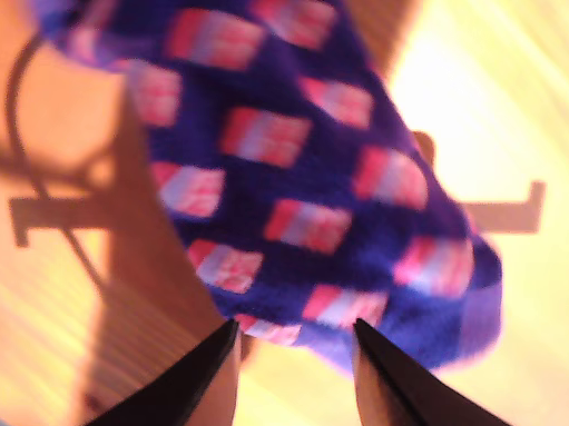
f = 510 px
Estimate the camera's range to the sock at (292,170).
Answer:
Around 5.6in.
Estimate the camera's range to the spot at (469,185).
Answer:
Around 7.0in.
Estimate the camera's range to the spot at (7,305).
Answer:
Around 7.8in.
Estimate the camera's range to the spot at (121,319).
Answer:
Around 7.8in.
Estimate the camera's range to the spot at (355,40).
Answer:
Around 6.0in.
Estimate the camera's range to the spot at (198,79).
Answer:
Around 5.5in.
